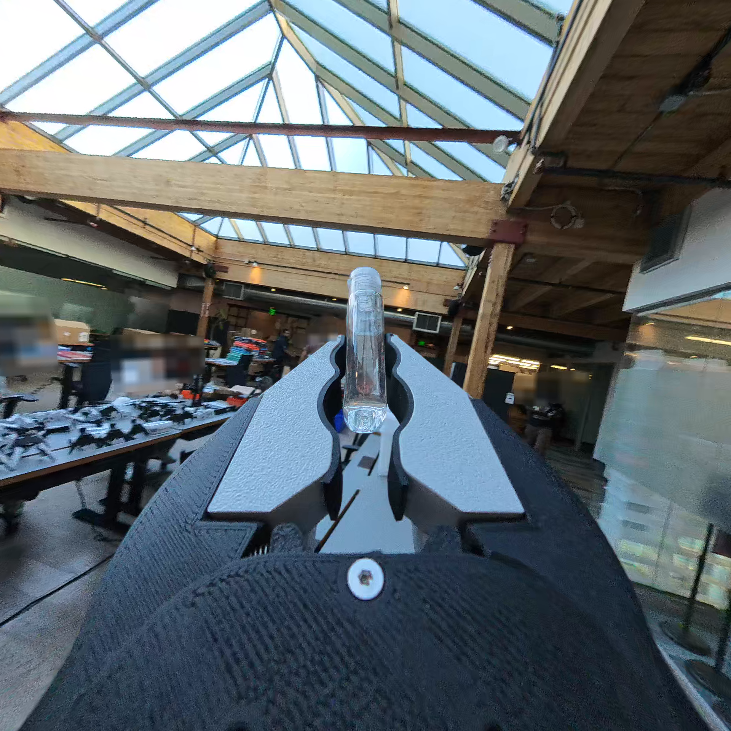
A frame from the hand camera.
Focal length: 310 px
**Figure out the depth difference between point (81,104) and the closer point (152,208)
Answer in m.**
0.89

**depth of point (634,11)
Answer in m.**
1.33

**dist point (634,11) to point (81,104), in m?**
7.36

**closer one? point (26,666) / point (474,213)**
point (26,666)

